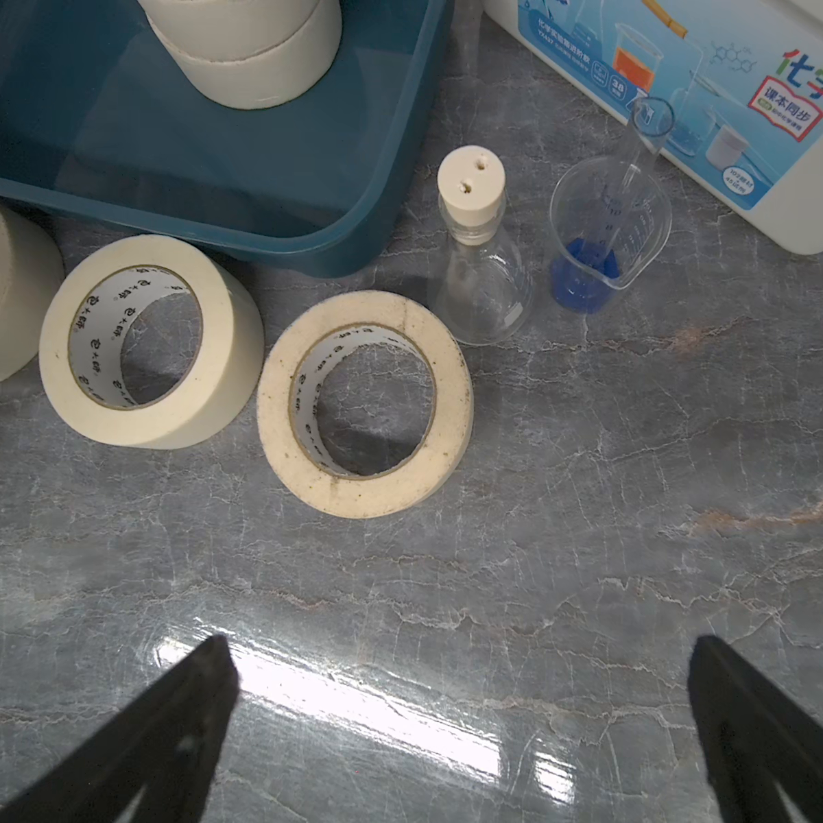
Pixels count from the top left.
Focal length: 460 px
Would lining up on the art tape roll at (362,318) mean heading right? no
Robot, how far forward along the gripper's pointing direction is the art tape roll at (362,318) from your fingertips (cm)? 18.8 centimeters
